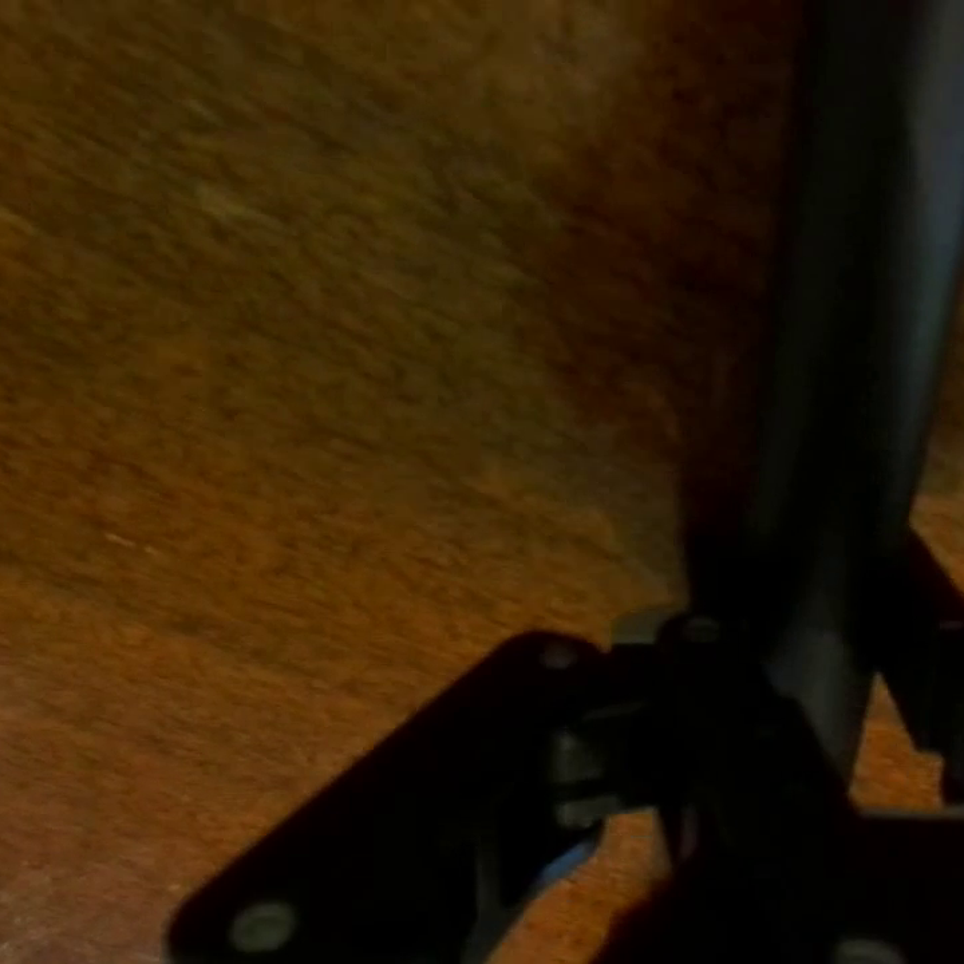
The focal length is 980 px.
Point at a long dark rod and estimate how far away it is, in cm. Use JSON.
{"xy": [904, 62], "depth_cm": 11.3}
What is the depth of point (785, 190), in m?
0.129
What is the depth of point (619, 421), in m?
0.166
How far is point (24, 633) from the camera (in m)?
0.196
